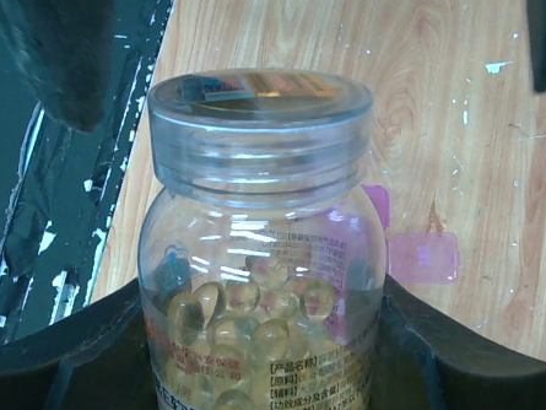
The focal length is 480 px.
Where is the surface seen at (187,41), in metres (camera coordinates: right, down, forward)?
(-0.059, -0.112, 0.327)

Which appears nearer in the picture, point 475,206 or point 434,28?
point 475,206

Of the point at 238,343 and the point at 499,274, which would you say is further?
the point at 499,274

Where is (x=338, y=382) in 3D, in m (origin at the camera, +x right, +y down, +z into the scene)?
(0.012, 0.033, 0.087)

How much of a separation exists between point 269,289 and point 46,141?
0.287 metres

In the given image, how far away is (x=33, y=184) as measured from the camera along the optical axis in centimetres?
31.3

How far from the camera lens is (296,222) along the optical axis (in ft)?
0.250

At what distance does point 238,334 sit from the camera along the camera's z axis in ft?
0.261

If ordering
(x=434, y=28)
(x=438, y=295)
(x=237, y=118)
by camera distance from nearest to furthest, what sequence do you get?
(x=237, y=118)
(x=438, y=295)
(x=434, y=28)

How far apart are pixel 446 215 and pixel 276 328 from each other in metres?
0.249

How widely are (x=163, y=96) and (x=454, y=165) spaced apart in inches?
10.48

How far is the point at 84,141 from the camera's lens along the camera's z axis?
12.53 inches

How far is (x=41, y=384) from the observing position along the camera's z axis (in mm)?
63

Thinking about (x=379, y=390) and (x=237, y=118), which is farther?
(x=379, y=390)

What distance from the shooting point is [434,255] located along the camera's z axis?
29.7cm

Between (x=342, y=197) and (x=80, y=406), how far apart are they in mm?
53

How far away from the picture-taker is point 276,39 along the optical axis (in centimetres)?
32.5

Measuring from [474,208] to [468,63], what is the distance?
10.0 centimetres

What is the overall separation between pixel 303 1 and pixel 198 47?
8.0 centimetres

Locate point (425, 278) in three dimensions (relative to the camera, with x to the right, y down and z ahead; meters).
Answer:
(0.095, 0.046, 0.295)

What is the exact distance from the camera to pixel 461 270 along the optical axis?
0.973 feet

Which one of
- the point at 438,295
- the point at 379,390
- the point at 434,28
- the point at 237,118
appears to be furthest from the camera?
the point at 434,28

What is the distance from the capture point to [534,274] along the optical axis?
294mm
